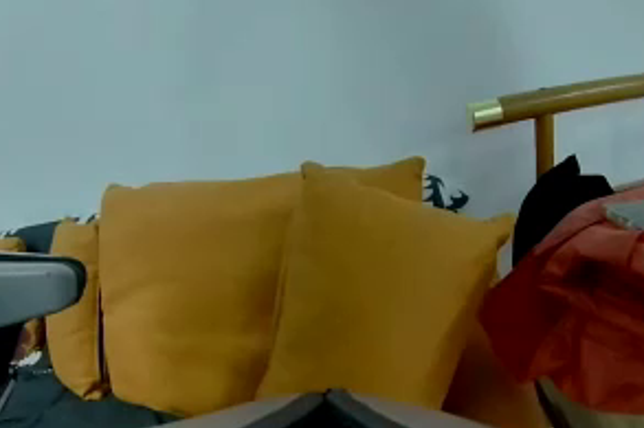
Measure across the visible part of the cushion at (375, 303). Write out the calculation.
Physical size ≈ 15.4 cm
Endpoints: (281, 281), (469, 326)
Size in pixels = √((469 - 281)² + (326 - 281)²) = 193 px
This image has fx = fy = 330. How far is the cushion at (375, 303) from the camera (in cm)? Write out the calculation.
Depth = focal length · physical size / size in pixels = 330 · 15.4 / 193 = 26.3 cm
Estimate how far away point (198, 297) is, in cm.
39.2
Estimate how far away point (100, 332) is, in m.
0.539
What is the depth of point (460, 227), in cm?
25.1
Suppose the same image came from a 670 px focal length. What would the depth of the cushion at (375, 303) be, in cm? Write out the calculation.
Depth = focal length · physical size / size in pixels = 670 · 15.4 / 193 = 53.5 cm
